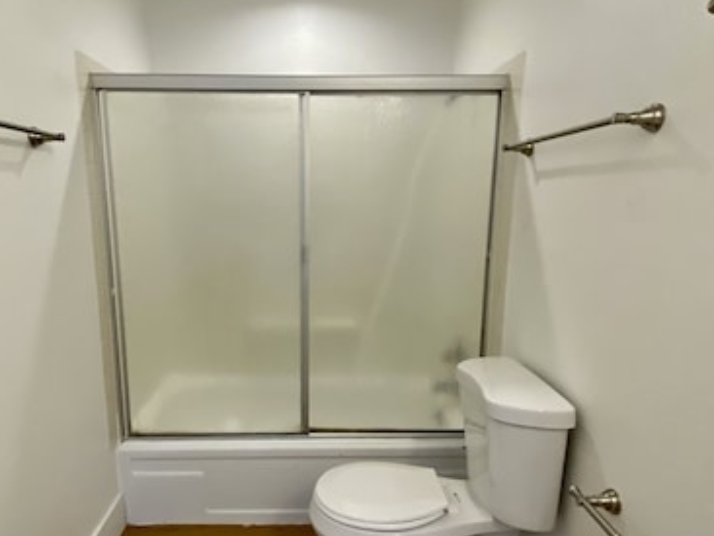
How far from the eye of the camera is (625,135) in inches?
44.7

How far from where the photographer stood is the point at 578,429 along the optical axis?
4.30ft

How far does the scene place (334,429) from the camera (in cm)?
204

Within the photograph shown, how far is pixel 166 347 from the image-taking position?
199 cm

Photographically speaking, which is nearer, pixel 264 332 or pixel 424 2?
pixel 264 332

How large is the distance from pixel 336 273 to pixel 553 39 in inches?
42.5

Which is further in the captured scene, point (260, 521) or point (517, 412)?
point (260, 521)

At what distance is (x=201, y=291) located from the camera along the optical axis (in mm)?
1982

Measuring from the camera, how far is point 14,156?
1213 millimetres

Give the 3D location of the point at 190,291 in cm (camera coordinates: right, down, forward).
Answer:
(-71, 10, 198)

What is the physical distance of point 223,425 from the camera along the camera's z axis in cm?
199

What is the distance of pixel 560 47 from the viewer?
4.75ft

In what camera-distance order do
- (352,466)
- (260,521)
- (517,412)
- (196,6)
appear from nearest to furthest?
(517,412), (352,466), (260,521), (196,6)

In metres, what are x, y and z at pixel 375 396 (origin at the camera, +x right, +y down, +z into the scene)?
(0.06, 0.56, 2.09)

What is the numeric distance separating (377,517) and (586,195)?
3.41 feet

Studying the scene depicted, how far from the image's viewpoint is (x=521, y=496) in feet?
4.45

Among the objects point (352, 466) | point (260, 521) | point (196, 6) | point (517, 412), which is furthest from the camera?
point (196, 6)

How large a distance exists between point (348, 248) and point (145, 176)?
0.85 metres

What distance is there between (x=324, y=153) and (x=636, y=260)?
46.6 inches

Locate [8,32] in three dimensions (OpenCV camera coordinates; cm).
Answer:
(-90, -60, 120)

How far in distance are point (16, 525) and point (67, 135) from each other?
1160 mm

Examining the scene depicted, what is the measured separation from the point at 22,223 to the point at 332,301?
114 centimetres

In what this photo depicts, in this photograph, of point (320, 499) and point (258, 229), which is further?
point (258, 229)
